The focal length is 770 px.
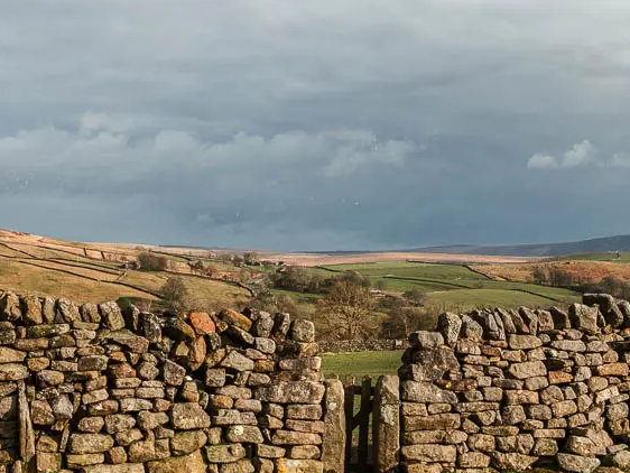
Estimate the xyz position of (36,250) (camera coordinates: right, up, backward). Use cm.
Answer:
(-2231, -119, -6242)

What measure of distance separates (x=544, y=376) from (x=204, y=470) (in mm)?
6444

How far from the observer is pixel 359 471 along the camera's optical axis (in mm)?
14430

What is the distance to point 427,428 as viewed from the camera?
13.7 meters

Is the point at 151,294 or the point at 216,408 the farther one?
the point at 151,294

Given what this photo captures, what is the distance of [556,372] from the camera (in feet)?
46.9

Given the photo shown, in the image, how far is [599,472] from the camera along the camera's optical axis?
13.7 m

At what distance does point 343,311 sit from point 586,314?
85.7ft

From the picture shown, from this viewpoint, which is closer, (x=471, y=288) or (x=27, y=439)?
(x=27, y=439)

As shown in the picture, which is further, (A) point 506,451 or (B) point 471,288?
(B) point 471,288

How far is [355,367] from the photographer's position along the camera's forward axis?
27.1m

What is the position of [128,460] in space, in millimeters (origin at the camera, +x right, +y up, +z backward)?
(-3070, -3701, -12706)

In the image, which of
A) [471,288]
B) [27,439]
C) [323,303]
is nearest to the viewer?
[27,439]

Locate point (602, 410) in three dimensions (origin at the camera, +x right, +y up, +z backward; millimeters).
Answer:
(5455, -3314, -14280)

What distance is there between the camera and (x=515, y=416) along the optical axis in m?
13.9

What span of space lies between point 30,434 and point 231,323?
3.67m

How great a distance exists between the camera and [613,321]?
48.5 feet

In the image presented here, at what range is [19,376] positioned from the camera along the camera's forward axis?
1263cm

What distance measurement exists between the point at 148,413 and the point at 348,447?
3.83 meters

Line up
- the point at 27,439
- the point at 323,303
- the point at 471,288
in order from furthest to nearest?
the point at 471,288
the point at 323,303
the point at 27,439

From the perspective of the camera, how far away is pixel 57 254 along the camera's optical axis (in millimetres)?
62323

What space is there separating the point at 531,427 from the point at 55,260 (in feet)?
164

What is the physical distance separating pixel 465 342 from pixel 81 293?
111 ft
